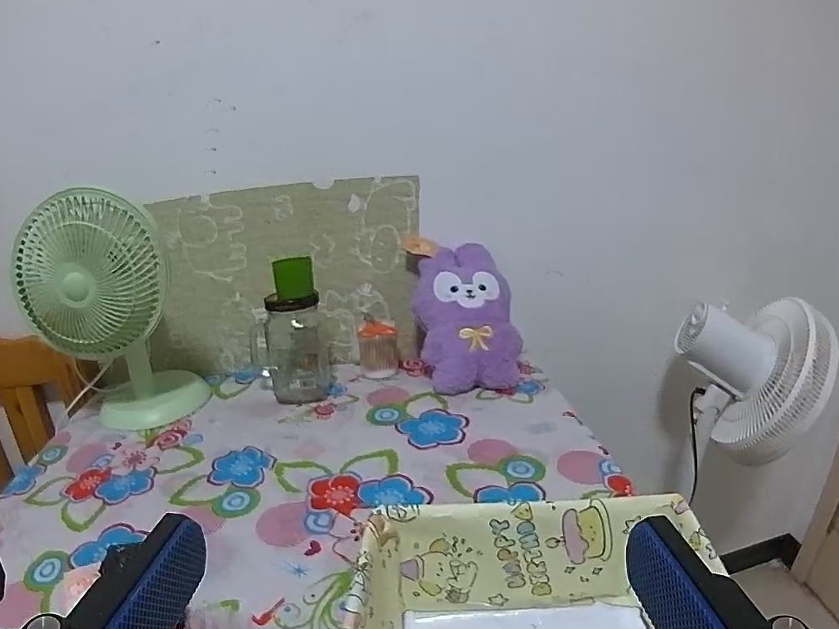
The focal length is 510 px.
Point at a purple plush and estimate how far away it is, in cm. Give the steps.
Location: (462, 297)
Opposite edges: (425, 327), (509, 311)
Apparent span = √((509 - 425)² + (327 - 311)²) = 86 px
True span ≈ 11.8 cm
Distance from the camera = focal length · true span / apparent span = 510 · 11.8 / 86 = 70.0 cm
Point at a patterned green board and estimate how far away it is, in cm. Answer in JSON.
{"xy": [222, 241], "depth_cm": 71.4}
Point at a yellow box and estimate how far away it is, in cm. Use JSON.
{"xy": [494, 556], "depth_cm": 29.6}
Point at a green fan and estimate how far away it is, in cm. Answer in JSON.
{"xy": [89, 256], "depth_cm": 48.2}
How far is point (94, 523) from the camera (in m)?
0.424
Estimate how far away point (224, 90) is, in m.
0.628
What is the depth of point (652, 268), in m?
0.794
